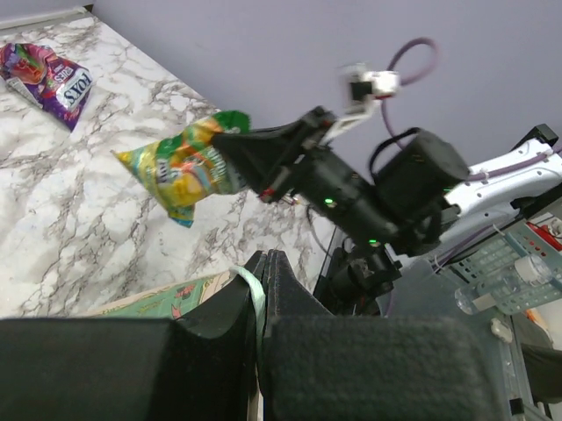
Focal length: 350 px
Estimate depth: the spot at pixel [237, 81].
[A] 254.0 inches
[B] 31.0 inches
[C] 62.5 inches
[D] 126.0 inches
B
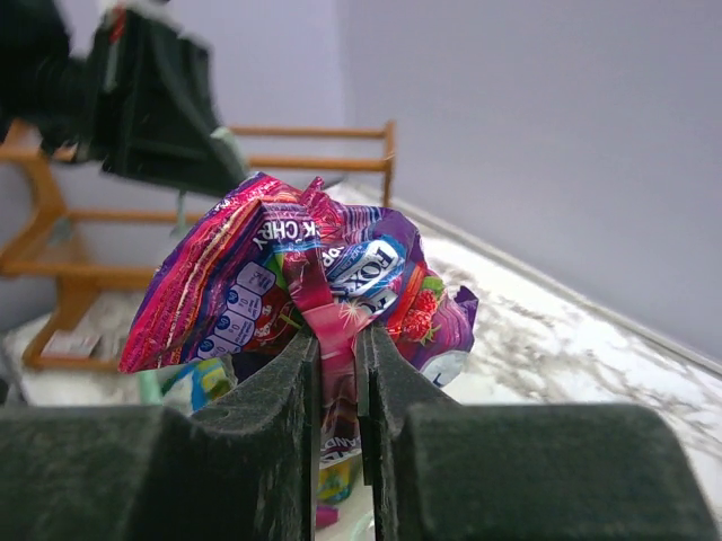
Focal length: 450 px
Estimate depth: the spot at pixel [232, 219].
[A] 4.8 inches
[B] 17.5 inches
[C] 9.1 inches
A
